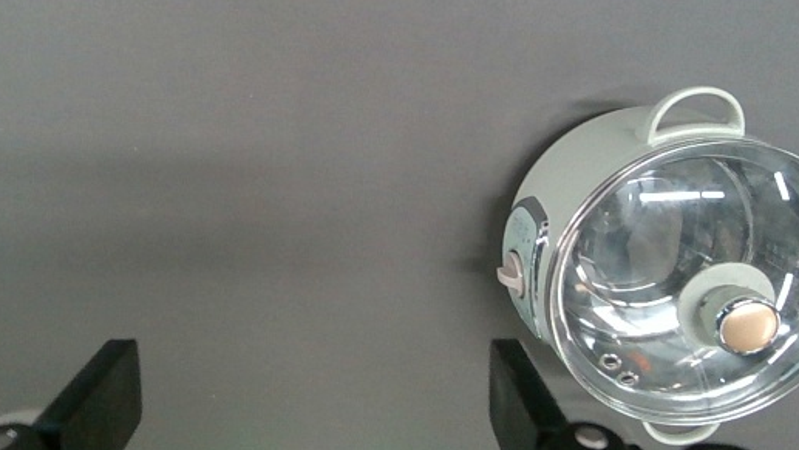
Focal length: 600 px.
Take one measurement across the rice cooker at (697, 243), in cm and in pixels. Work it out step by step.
Physical size ≈ 23.6 cm
Opposite edges: (570, 371), (788, 153)
Size in the image = √((788 − 570)² + (371 − 153)²) = 308 px
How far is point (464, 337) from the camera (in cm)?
62.0
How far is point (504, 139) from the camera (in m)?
0.567
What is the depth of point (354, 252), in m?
0.597
